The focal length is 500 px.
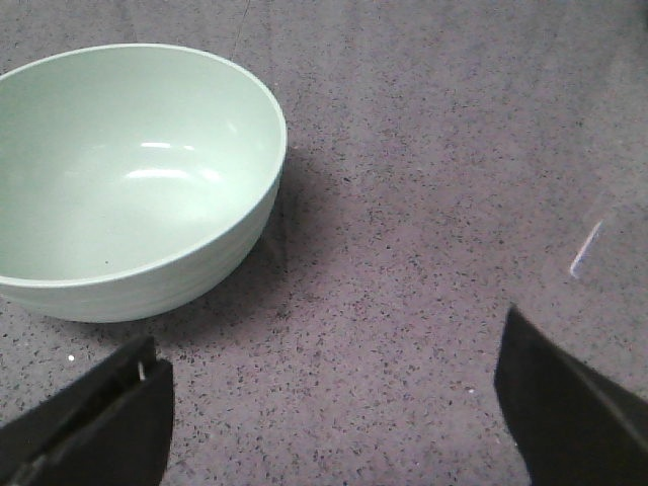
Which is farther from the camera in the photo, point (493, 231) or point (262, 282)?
point (493, 231)

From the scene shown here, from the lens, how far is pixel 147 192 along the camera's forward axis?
0.36 meters

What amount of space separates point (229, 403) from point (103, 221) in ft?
0.51

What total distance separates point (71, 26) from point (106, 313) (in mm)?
421

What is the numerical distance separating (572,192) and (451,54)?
213 millimetres

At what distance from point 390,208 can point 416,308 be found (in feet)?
0.29

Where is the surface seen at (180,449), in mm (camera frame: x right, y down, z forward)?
(-74, 115, 265)

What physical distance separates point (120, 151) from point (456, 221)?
252 millimetres

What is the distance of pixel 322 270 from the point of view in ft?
1.12

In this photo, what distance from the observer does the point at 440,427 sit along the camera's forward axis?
27.6 centimetres

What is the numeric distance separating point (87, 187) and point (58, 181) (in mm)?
18

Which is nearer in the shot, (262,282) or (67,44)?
(262,282)

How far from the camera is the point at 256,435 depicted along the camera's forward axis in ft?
0.89

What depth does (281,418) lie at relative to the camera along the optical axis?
27.6cm

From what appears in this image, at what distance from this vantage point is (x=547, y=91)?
48.8 centimetres

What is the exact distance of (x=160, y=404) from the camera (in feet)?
0.36

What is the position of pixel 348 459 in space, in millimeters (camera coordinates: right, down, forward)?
(15, 120, 264)

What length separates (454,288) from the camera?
1.101ft

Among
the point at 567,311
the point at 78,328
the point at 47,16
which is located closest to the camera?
the point at 78,328

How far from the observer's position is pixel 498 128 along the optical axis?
1.472ft

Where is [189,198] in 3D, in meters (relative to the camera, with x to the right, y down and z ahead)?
(-0.095, -0.023, 0.361)

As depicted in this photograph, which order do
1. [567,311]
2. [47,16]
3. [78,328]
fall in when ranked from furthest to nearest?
[47,16] > [567,311] > [78,328]

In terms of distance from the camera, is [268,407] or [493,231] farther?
[493,231]

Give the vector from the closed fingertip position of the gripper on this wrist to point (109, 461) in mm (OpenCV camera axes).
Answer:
(-40, 9, -28)

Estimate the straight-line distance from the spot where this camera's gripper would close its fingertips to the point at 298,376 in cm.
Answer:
18.4

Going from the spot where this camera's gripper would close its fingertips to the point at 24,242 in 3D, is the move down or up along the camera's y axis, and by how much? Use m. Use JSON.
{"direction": "up", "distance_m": 0.025}

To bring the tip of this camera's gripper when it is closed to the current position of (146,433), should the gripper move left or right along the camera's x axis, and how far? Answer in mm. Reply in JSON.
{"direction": "left", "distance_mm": 39}
